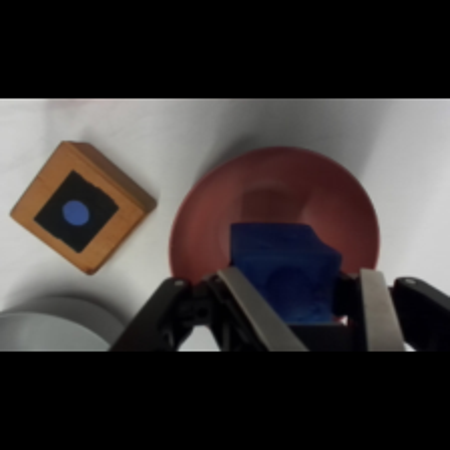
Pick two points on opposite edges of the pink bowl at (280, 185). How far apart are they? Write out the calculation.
Actual size ≈ 15.6 cm
Opposite edges: (177, 218), (372, 206)
Apparent size = √((372 - 177)² + (218 - 206)²) = 195 px
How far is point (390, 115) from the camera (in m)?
0.233
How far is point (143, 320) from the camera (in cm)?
8.5
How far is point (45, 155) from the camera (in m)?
0.234
